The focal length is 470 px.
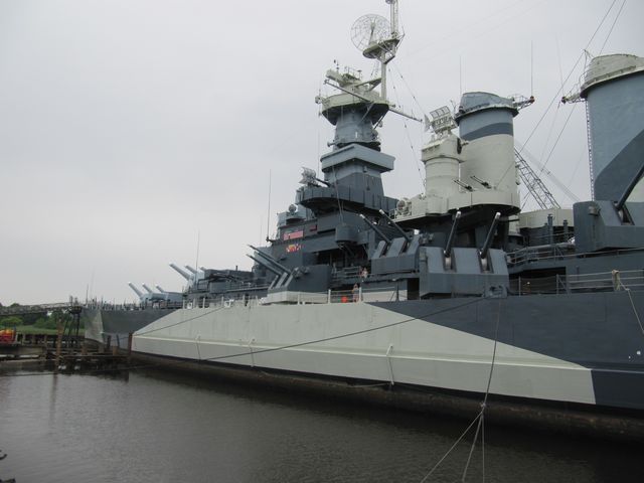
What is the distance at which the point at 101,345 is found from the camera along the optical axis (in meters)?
28.5

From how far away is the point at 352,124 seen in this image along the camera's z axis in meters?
25.3

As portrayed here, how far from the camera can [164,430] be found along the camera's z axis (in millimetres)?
12266

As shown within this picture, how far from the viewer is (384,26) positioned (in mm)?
23359

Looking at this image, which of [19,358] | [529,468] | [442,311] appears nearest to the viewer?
[529,468]

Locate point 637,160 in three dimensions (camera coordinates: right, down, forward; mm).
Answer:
(8550, -2195, 12750)

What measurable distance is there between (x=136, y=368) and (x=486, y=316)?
20532mm

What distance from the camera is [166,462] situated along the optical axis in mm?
9648

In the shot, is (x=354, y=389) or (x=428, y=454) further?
(x=354, y=389)

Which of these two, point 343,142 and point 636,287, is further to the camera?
point 343,142

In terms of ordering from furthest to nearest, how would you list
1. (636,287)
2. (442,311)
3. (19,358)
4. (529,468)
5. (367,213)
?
(19,358)
(367,213)
(442,311)
(636,287)
(529,468)

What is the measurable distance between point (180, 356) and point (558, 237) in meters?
18.2

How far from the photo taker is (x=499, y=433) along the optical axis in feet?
36.5

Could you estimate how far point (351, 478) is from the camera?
28.4 feet

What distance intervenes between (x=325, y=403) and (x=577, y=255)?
8711 mm

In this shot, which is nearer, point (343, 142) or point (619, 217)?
point (619, 217)

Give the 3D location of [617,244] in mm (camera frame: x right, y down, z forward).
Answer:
(7230, 62, 11516)

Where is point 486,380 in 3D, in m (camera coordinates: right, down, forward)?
(4.04, 3.42, 11.55)

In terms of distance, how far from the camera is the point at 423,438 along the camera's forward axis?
434 inches

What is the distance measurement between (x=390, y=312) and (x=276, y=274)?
8.80 m

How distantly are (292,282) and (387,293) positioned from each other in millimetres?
4762

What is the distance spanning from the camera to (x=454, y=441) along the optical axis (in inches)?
422

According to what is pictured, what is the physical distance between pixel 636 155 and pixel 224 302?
56.3 ft
